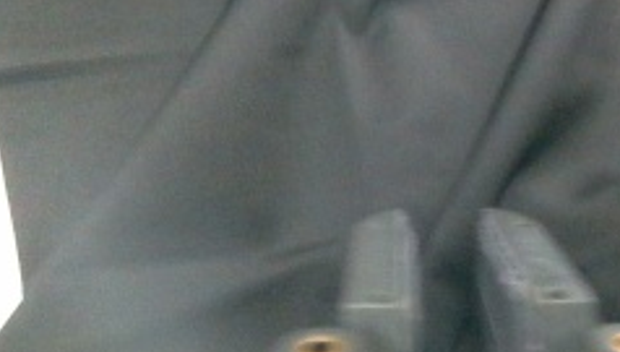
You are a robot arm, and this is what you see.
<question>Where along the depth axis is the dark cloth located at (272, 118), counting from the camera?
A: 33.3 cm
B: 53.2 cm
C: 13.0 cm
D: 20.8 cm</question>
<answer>C</answer>
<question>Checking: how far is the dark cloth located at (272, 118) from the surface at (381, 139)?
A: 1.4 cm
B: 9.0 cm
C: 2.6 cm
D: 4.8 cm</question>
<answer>C</answer>
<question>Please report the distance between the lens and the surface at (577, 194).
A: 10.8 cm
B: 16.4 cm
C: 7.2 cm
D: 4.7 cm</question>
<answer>A</answer>
